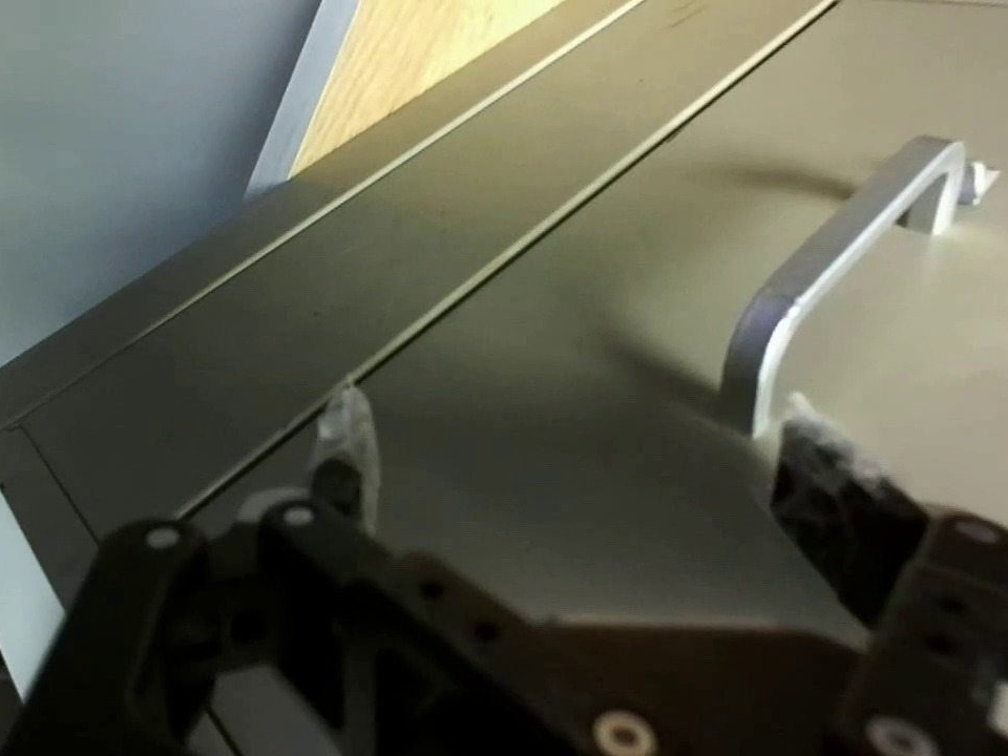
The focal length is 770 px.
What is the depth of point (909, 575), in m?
0.097
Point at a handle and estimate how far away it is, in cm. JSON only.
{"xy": [840, 247], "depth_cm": 16.8}
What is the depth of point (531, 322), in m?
0.225
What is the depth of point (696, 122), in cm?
27.5
